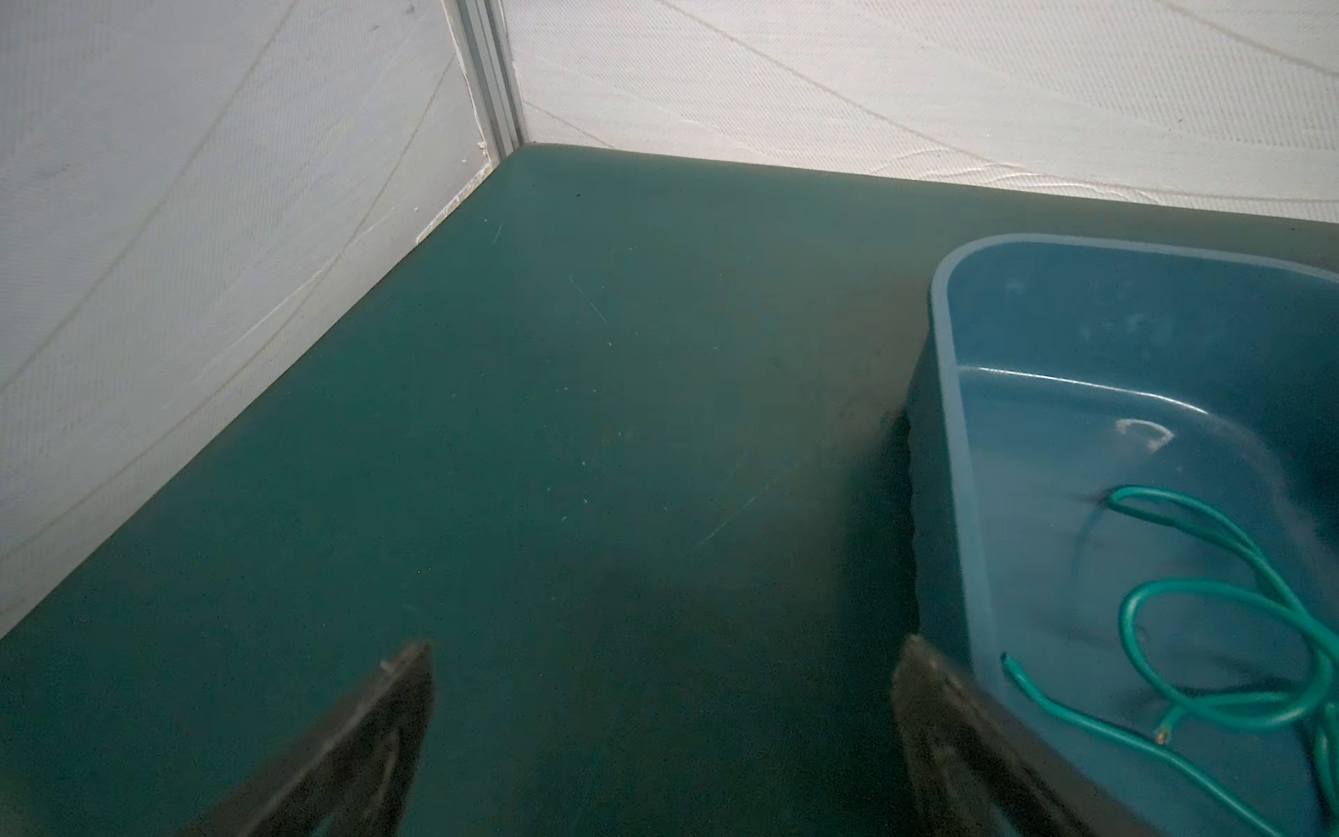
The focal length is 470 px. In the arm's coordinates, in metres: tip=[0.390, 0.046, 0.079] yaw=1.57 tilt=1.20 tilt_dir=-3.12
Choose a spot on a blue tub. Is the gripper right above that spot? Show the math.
Blue tub: pixel (1118, 364)
Where the gripper would land: (666, 740)
Gap right in the picture ~ 0.206 m
Gap up in the picture ~ 0.123 m
Picture right, in the arm's axes = (cos(yaw), sin(yaw)) = (cos(1.57), sin(1.57)) = (0.001, 1.000)
Picture up, in the arm's axes = (-sin(yaw), cos(yaw)) = (-1.000, 0.001)
Move = gap right * picture right + gap up * picture up = 0.206 * (0.001, 1.000) + 0.123 * (-1.000, 0.001) = (-0.123, 0.206) m
Target = tip + move = (0.390, 0.046) + (-0.123, 0.206) = (0.267, 0.252) m
Distance to move = sqrt((-0.123)**2 + 0.206**2) = 0.240 m
Lined up (within 0.02 m)? 0.240 >= 0.02, so no
